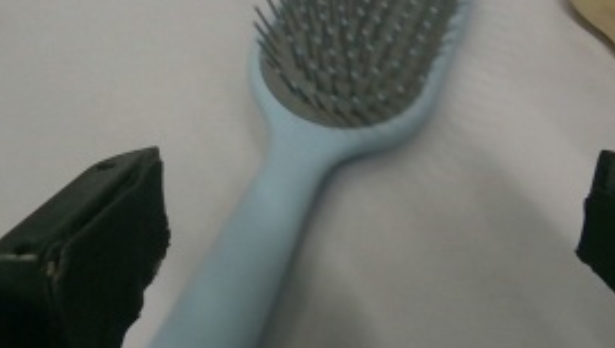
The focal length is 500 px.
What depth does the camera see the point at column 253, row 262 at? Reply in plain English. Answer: Relative to the camera, the point at column 253, row 262 sits at a depth of 15.4 centimetres.
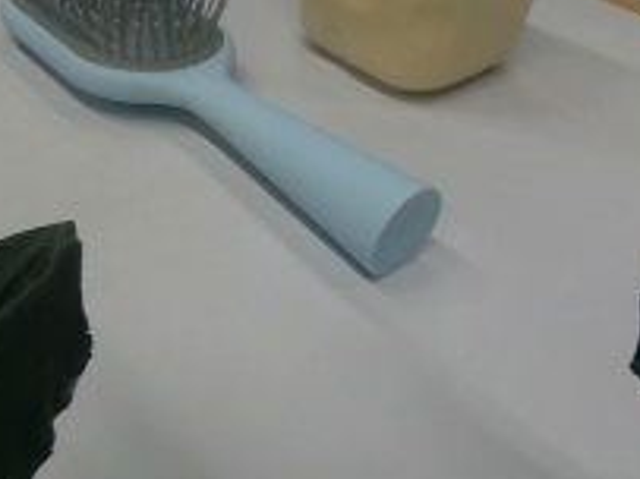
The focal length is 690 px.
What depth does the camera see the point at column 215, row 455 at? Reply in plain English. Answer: Relative to the camera, the point at column 215, row 455 sits at a depth of 15.8 centimetres.
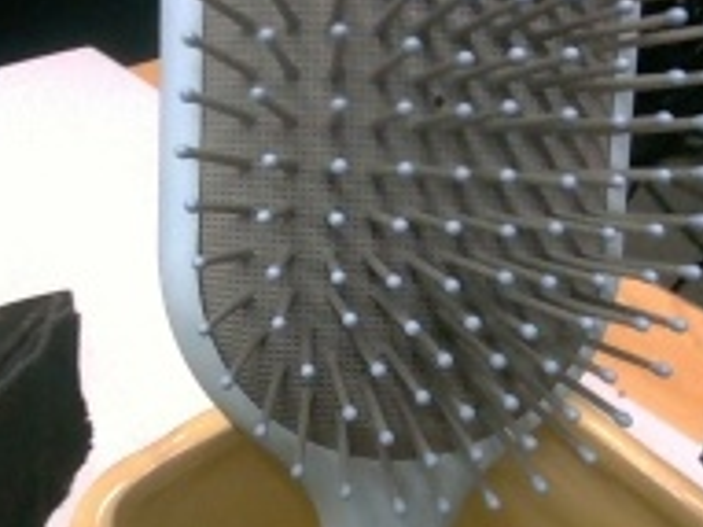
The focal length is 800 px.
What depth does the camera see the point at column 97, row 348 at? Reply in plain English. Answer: Relative to the camera, the point at column 97, row 348 sits at a depth of 29.4 centimetres.
